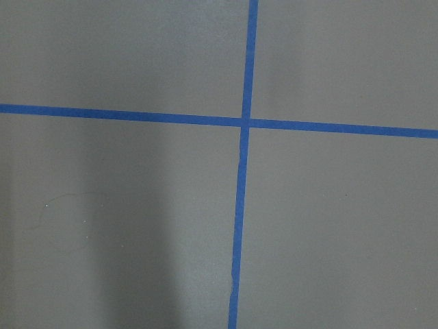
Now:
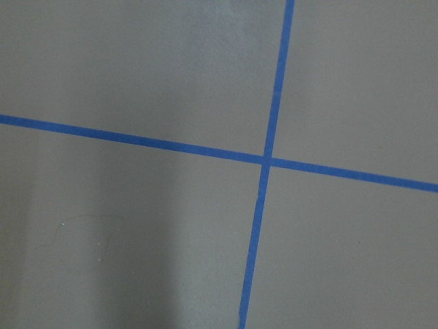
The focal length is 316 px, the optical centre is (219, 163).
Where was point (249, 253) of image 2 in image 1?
[236, 216]
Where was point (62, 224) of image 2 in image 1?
[47, 205]
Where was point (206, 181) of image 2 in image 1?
[186, 149]
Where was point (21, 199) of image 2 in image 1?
[2, 185]
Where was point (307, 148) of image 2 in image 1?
[285, 106]
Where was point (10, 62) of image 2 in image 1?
out of view
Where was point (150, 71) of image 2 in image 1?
[117, 41]
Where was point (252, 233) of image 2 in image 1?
[238, 196]
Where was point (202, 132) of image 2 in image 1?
[177, 99]
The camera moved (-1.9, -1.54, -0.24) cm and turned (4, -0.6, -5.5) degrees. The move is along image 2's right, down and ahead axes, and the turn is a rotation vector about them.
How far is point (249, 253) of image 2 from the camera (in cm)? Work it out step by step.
In image 1: (236, 216)
Lens distortion: small
Without the rotation = (236, 216) rotated by (-4, 0.6, 5.5) degrees = (233, 241)
Parallax in x = 233 - 249 = -16 px
Pixels from centre = 233 - 219 = 14 px
Depth = (focal length × move right - pixels from centre × move ahead) / parallax = (316 × (-1.9) - 14 × (-0.24)) / (-16) = (-600.4 - (-3.36)) / (-16) = -597.04 / (-16) = 37.3 cm
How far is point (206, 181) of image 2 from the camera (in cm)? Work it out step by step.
In image 1: (186, 149)
Lens distortion: small
Without the rotation = (186, 149) rotated by (-4, 0.6, 5.5) degrees = (190, 168)
Parallax in x = 190 - 206 = -16 px
Pixels from centre = 190 - 219 = -29 px
Depth = (focal length × move right - pixels from centre × move ahead) / parallax = (316 × (-1.9) - (-29) × (-0.24)) / (-16) = (-600.4 - 6.96) / (-16) = -607.36 / (-16) = 38.0 cm
